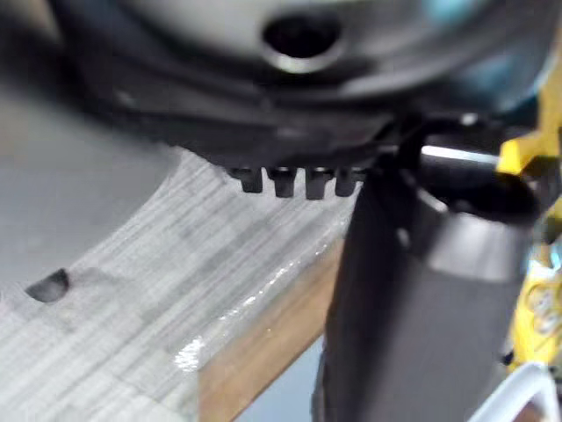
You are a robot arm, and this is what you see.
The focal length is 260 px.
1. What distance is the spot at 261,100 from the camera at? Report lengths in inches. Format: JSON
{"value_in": 1.8}
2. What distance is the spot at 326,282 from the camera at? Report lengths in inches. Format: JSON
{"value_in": 27.2}
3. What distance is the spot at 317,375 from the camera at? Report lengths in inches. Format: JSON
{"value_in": 3.6}
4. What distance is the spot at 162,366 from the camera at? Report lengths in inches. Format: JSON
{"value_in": 27.5}
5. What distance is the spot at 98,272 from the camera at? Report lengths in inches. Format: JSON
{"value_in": 22.8}
